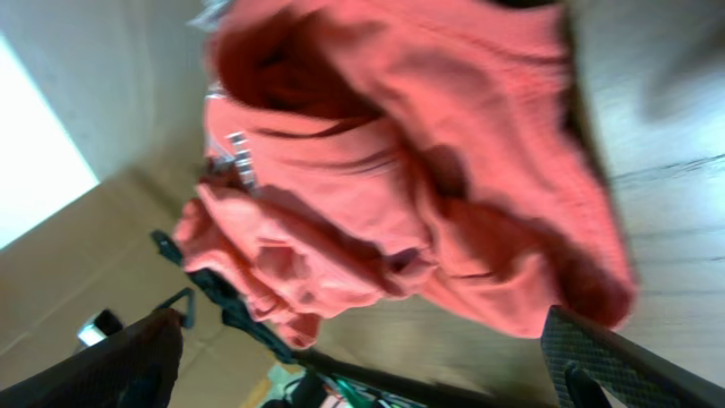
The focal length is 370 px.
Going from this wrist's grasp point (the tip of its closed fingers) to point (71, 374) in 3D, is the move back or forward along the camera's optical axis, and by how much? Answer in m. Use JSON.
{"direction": "back", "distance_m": 0.033}

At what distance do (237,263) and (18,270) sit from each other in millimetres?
1073

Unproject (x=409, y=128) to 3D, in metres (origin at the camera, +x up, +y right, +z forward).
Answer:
(0.029, 0.020, 0.144)

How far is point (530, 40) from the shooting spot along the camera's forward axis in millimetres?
94

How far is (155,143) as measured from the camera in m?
0.412

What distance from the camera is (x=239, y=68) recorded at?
146 mm

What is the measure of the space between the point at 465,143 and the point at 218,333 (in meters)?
1.207

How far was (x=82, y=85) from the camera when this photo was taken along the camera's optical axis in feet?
1.455

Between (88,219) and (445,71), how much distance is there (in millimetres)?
1311

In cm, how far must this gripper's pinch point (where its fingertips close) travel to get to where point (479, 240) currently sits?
7.0

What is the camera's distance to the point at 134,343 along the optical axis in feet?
0.252

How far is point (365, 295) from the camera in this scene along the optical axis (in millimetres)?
191

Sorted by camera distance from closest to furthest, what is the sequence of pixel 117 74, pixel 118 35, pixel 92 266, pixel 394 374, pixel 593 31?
1. pixel 593 31
2. pixel 118 35
3. pixel 117 74
4. pixel 394 374
5. pixel 92 266

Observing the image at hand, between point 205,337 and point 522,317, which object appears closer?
point 522,317

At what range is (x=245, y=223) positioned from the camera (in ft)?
0.892

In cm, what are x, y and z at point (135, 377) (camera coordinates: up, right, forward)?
(-3.8, -4.8, 7.9)

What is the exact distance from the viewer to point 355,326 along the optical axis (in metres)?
0.416

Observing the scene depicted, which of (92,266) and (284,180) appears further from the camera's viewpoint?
(92,266)

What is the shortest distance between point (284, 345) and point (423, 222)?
88.9cm

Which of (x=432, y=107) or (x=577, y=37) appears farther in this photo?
(x=432, y=107)

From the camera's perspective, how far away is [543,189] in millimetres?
126

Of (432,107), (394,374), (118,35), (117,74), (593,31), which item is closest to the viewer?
(593,31)

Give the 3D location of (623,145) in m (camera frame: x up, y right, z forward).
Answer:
(0.016, 0.077, 0.106)

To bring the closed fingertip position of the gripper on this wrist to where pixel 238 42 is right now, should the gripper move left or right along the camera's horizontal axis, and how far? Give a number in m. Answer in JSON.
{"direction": "left", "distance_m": 0.045}

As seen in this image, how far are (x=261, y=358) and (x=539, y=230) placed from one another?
4.018ft

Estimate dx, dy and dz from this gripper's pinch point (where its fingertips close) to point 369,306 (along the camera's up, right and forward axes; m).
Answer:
(-0.060, 0.010, 0.242)

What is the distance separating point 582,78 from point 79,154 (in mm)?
1130
